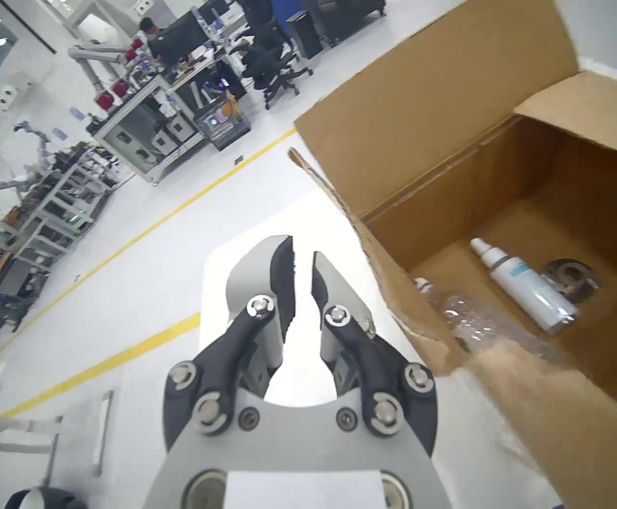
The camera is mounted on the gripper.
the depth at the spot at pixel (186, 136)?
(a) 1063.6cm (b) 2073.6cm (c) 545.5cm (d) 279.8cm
d
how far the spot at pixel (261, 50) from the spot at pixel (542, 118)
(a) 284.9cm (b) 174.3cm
a
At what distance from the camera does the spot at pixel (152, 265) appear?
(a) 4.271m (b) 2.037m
b
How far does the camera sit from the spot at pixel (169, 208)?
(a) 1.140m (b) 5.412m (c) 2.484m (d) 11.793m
c
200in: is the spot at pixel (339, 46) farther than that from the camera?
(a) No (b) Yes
a
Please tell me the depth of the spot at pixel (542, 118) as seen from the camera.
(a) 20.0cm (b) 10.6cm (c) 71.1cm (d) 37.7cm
a
